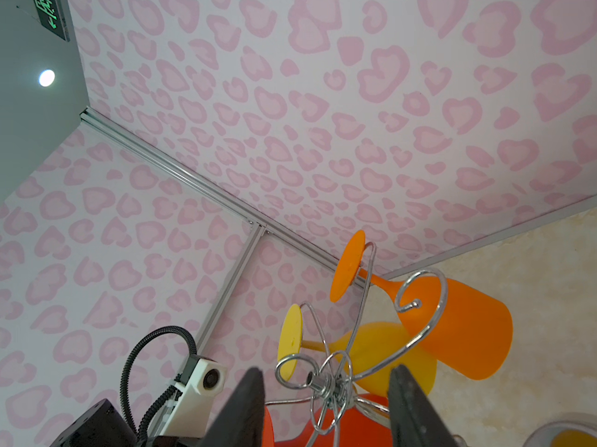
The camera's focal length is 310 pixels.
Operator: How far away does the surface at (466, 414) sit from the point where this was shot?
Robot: 48.7 centimeters
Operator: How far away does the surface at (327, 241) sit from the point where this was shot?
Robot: 95.2 centimeters
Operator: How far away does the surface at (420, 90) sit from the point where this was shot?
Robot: 46.2 centimeters
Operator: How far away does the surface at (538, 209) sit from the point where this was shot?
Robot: 53.0 centimeters
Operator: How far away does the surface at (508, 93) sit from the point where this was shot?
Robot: 40.7 centimeters
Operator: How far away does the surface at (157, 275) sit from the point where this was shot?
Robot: 85.7 centimeters
